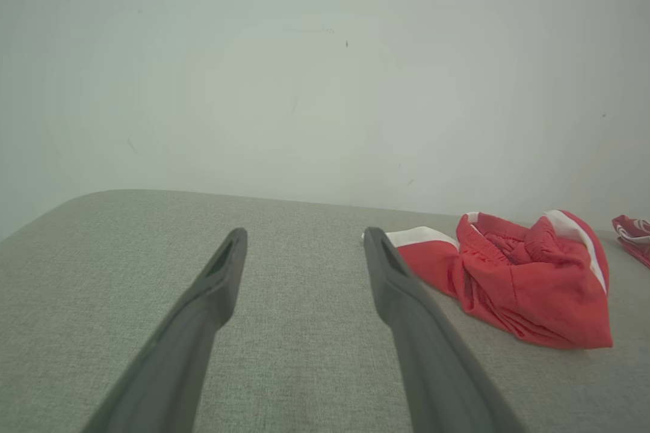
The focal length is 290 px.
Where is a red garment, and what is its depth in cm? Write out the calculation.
Location: (525, 275)
Endpoints: (427, 282), (608, 278)
Size in pixels = sqrt((608 - 427)^2 + (282 - 278)^2) = 181 px
Physical size ≈ 16.2 cm
Distance from the camera = focal length * physical size / size in pixels = 290 * 16.2 / 181 = 26.0 cm
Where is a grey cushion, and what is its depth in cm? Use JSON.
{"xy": [38, 322], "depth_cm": 22.3}
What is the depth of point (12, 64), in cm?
50.4
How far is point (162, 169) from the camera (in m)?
0.61
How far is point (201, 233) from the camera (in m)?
0.35
